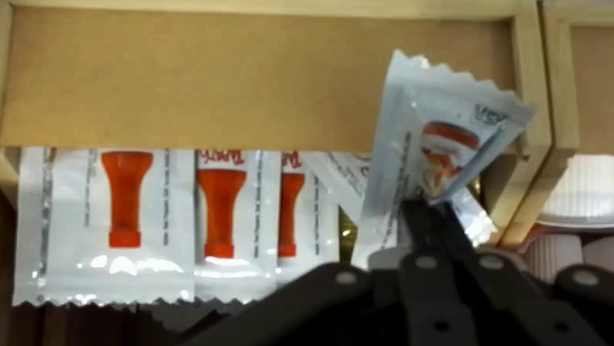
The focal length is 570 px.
As far as I can tell, the tomato sauce sachet seen at (418, 145) is 0.149 metres from the camera.
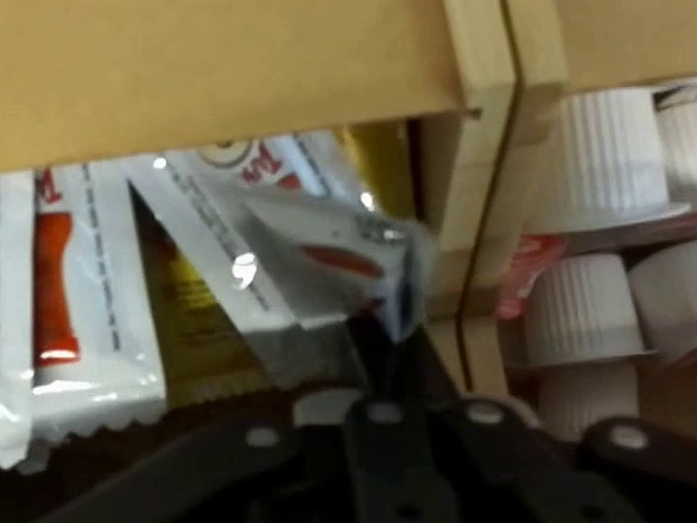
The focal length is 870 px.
As far as I can tell, the gold packet seen at (195, 332) is 0.164 metres from the camera.
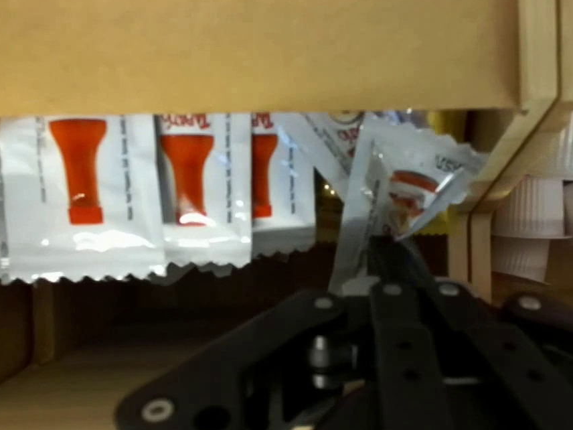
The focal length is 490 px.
As far as I can tell, the spot at (221, 71) is 0.124 metres from the camera.
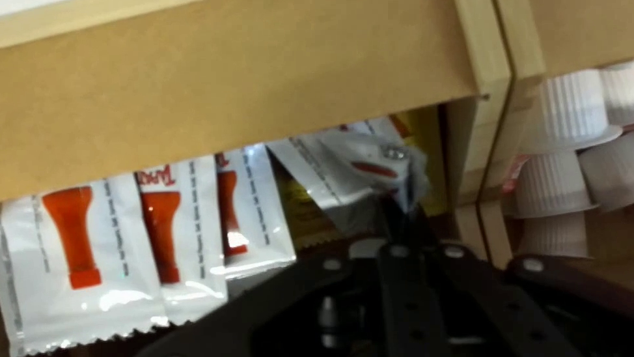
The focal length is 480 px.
As far as I can tell, the tomato sauce pack seen at (373, 167) is 0.150 metres from the camera.
